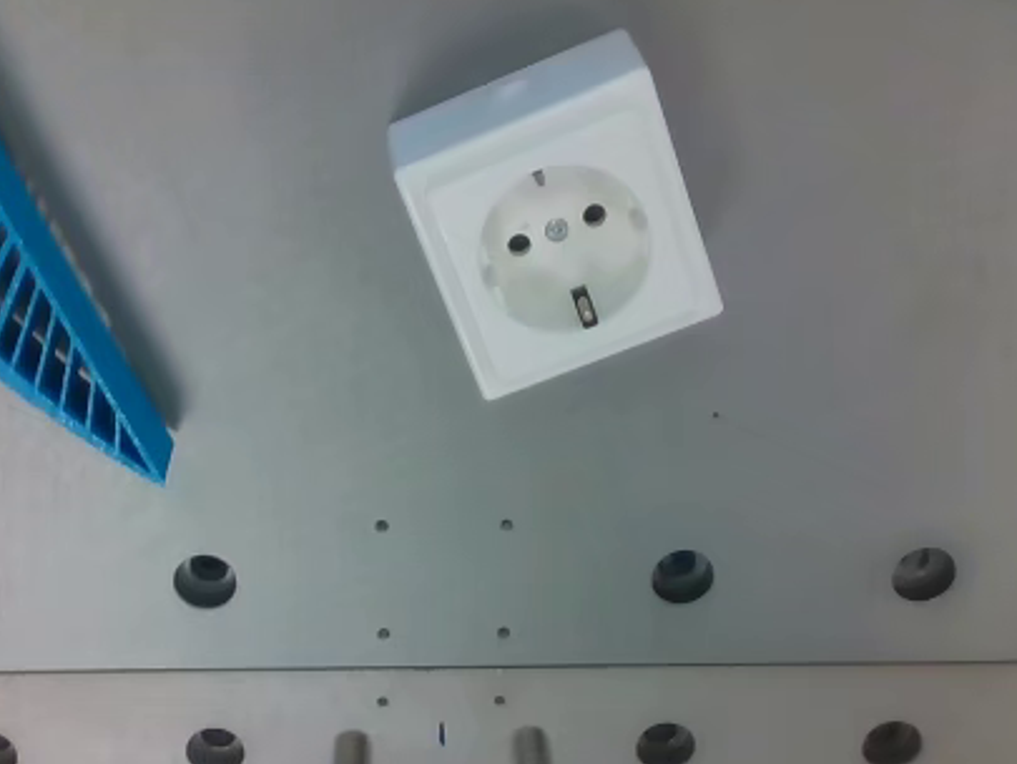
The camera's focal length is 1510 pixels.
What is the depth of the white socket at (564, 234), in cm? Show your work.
True size ~ 7.2 cm
Edge pixels: (503, 78), (610, 352)
Size in pixels = sqrt((610 - 503)**2 + (352 - 78)**2) = 294 px
Distance from the camera = focal length * true size / size in pixels = 1510 * 7.2 / 294 = 37.0 cm
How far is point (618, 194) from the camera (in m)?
0.35
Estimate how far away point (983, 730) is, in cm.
47.4
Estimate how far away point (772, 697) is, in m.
0.47
